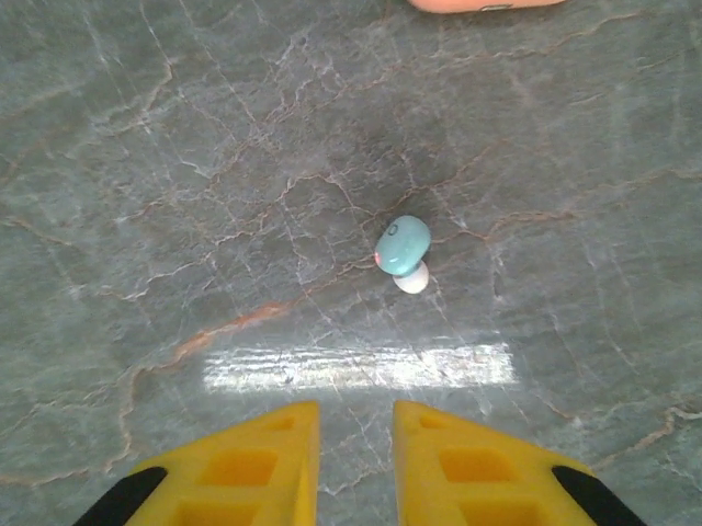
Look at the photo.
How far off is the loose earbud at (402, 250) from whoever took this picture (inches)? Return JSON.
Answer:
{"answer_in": 5.7}
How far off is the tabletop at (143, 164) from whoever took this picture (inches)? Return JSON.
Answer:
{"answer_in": 6.3}
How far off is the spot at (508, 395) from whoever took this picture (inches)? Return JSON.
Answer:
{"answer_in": 6.5}
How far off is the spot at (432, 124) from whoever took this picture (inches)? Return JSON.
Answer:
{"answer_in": 5.7}
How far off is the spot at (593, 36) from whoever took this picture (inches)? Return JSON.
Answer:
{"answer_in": 5.3}
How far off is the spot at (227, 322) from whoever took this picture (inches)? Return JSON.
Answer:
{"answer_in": 6.8}
